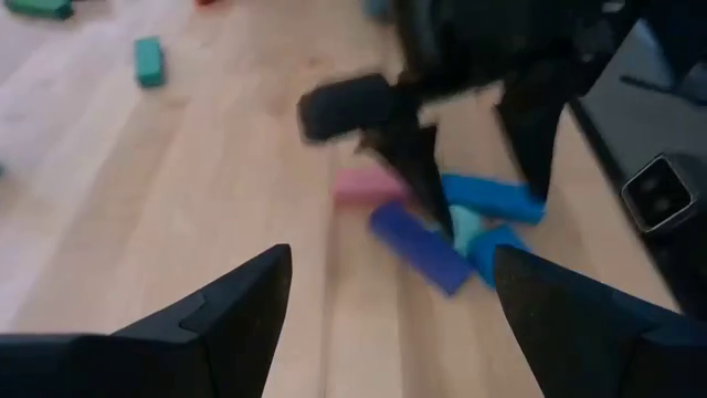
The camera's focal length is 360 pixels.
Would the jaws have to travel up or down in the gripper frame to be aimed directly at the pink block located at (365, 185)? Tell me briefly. Go down.
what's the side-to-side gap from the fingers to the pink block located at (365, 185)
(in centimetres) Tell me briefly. From here, 0.4 centimeters left.
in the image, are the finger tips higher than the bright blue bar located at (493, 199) No.
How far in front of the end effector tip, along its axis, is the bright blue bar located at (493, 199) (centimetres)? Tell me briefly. About 15.5 centimeters.
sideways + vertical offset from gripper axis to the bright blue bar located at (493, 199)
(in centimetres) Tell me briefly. The gripper should go 9.1 centimeters right and 3.3 centimeters down.
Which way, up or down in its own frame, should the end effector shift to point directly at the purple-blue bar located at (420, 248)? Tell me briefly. It's down in the gripper's frame.
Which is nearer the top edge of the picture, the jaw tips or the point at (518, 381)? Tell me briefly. The jaw tips are nearer the top of the picture than the point at (518, 381).
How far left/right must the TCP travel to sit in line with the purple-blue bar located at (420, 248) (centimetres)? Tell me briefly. Close to 3.2 centimeters right.
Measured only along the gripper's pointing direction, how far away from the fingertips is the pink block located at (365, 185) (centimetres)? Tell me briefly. About 16.8 centimeters, forward only.
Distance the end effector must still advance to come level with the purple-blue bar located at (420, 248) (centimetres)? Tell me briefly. About 12.0 centimeters.
